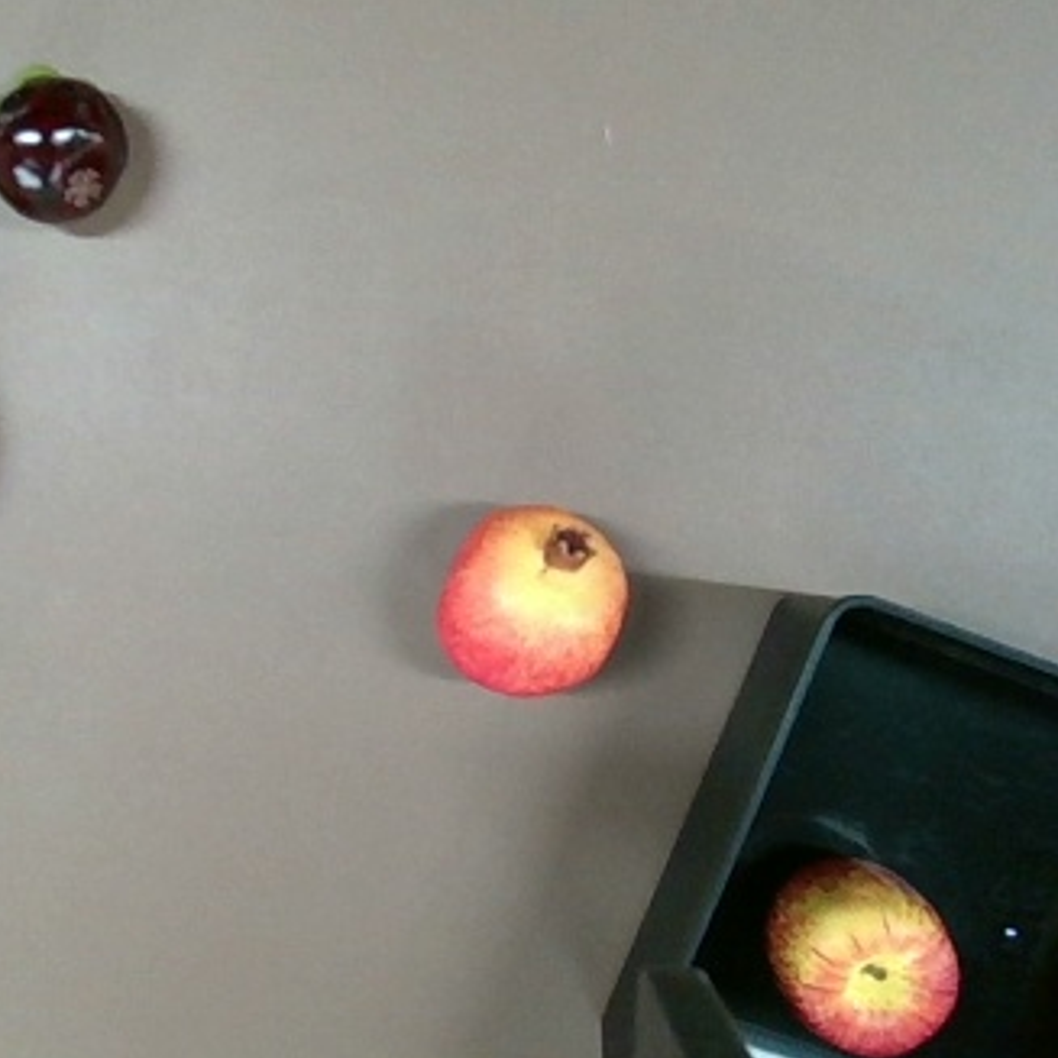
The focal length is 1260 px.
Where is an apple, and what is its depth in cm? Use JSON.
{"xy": [535, 590], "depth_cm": 48.9}
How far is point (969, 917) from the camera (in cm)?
55.5
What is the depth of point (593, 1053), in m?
0.579
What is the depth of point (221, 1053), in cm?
59.7
